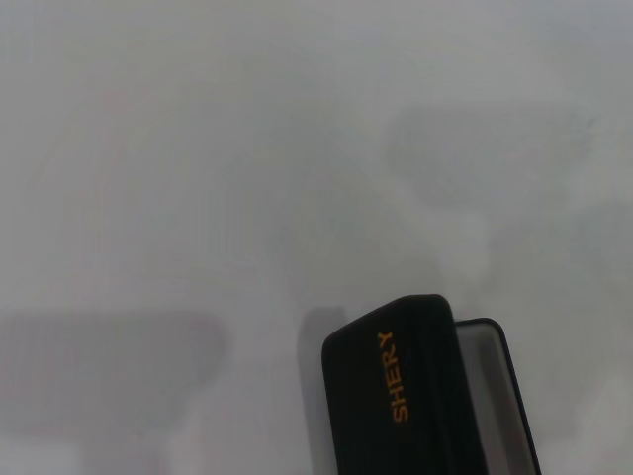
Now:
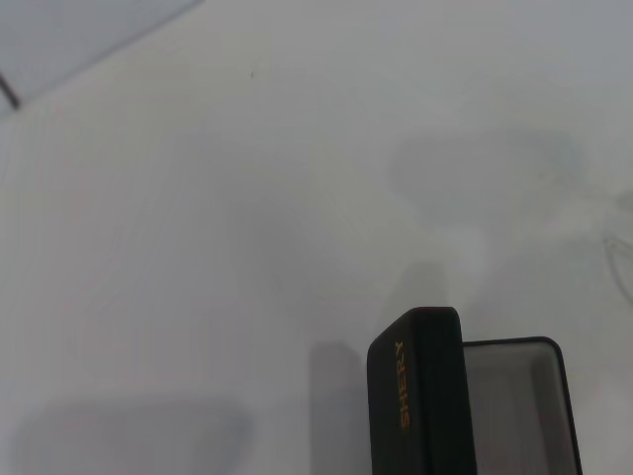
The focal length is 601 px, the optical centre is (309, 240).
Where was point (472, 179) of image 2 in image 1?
[526, 110]
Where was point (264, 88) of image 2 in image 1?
out of view
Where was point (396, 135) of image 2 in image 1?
[453, 47]
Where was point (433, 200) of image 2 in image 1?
[481, 124]
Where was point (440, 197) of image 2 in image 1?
[489, 122]
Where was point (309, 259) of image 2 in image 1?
[337, 162]
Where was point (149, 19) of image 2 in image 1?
out of view
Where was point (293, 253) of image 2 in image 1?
[321, 152]
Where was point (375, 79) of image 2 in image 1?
out of view
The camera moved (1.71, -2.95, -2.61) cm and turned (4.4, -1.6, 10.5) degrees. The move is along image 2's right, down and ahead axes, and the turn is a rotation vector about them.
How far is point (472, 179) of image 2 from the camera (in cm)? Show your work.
In image 1: (526, 110)
Lens distortion: small
With the camera's turn undone = (526, 110) rotated by (-4.4, 1.6, -10.5) degrees = (518, 118)
Disparity in y = 118 − 179 = -61 px
Pixels from centre = 118 − 240 = -122 px
Depth = (focal length × move down − pixels from centre × move ahead) / disparity = (601 × (-2.95) − (-122) × (-2.61)) / (-61) = (-1772.95 − 318.42) / (-61) = -2091.37 / (-61) = 34.3 cm
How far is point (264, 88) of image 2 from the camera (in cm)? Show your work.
In image 1: out of view, so can't triangulate
Depth ≈ 38.2 cm
